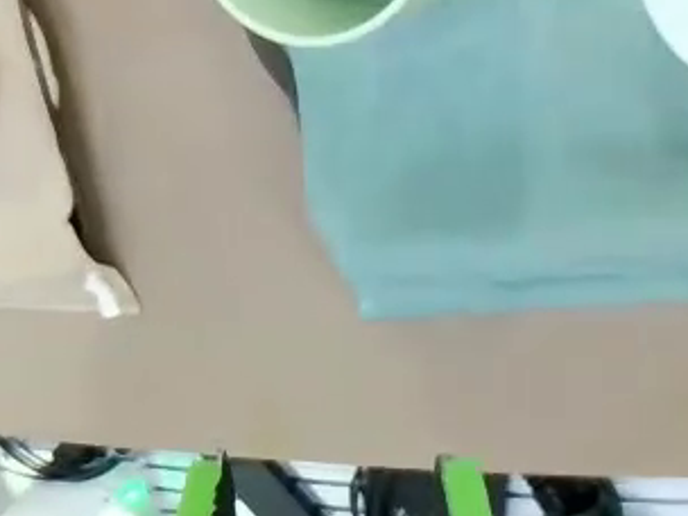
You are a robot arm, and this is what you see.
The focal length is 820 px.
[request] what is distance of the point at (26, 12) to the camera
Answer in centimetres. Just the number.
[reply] 49.1
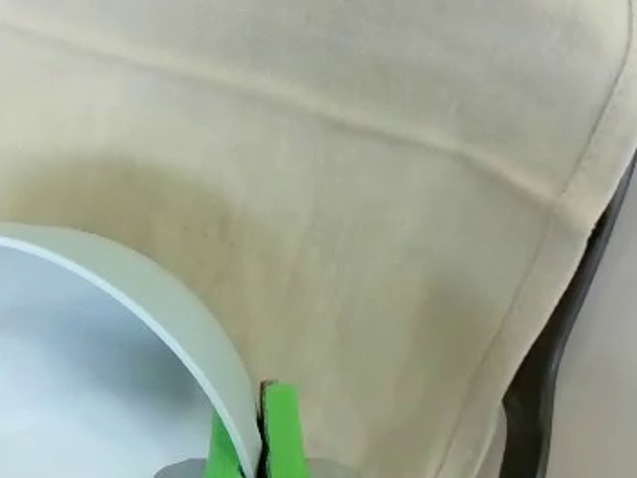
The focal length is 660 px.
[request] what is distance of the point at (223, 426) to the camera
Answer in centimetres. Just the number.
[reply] 13.3
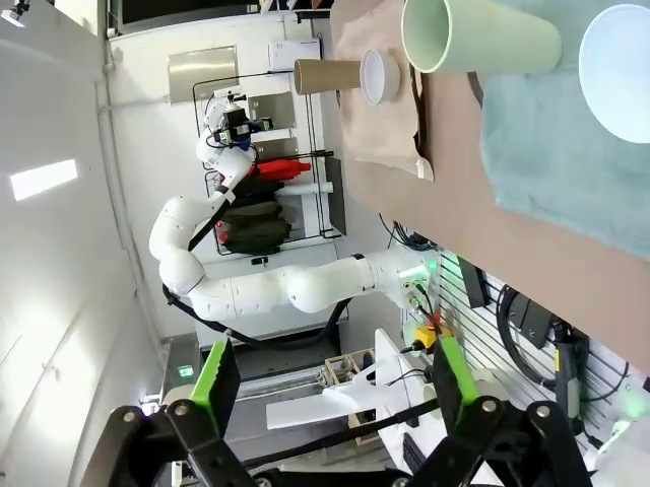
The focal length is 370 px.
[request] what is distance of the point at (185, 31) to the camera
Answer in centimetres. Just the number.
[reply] 334.7
